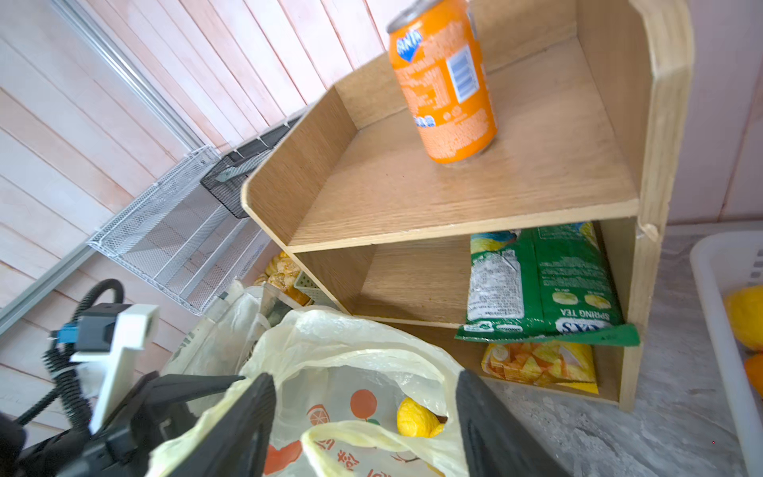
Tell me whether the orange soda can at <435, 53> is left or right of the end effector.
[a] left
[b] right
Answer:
[b]
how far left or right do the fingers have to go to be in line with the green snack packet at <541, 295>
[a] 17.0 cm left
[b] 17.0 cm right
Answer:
[b]
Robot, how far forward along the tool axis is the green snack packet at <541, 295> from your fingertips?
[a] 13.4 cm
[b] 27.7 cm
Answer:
[a]
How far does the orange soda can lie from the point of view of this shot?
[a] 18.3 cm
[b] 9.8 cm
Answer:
[a]
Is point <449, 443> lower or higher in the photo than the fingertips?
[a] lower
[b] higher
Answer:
[a]
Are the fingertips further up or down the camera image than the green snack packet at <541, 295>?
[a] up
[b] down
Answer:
[b]
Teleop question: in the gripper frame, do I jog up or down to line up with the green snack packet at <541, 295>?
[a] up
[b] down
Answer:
[b]
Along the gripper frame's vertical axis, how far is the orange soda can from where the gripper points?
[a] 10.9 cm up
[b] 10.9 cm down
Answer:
[a]
